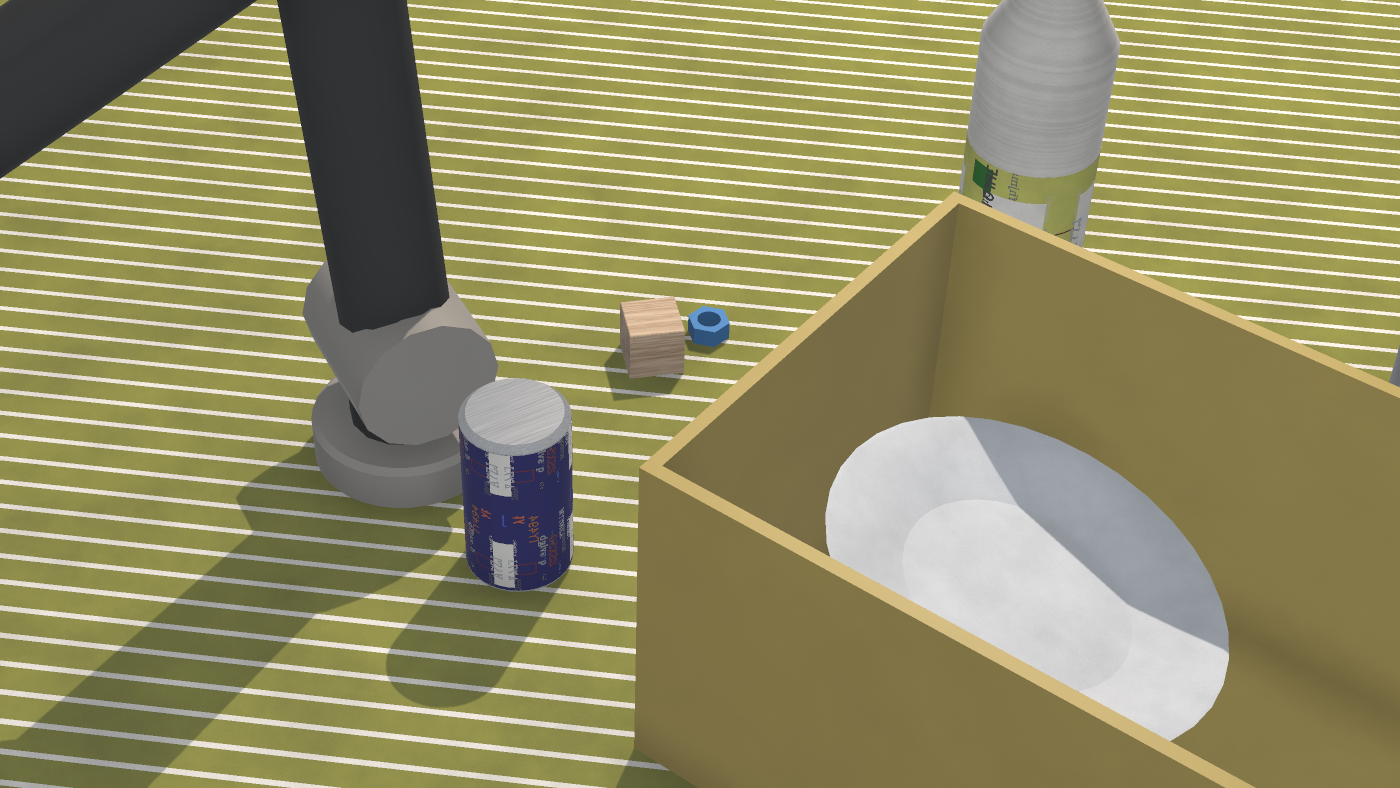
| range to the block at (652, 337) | 1.43m |
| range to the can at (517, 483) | 1.23m |
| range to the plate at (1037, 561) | 1.19m |
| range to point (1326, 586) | 1.22m |
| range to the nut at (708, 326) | 1.49m |
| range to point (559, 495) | 1.26m |
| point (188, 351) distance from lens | 1.45m |
